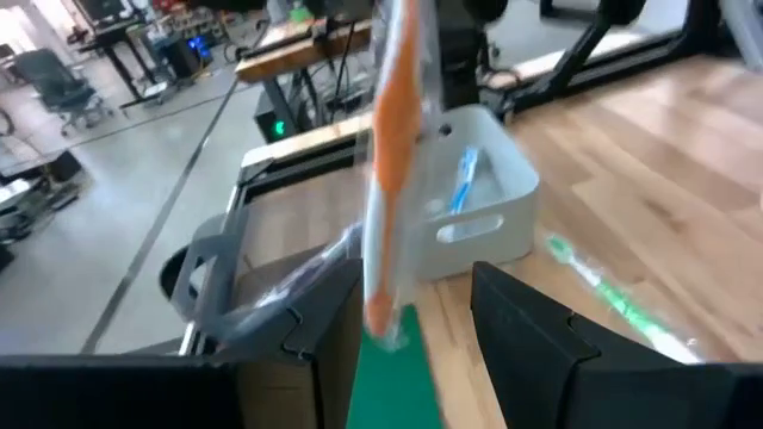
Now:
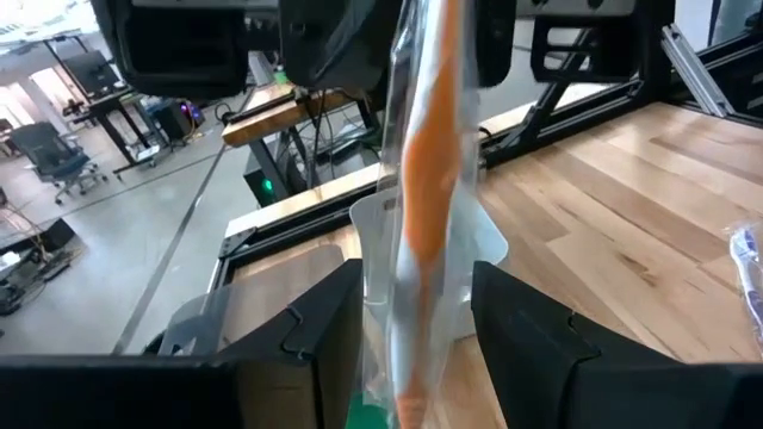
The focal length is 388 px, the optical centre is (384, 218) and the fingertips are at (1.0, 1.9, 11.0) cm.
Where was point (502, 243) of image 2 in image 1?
[532, 178]
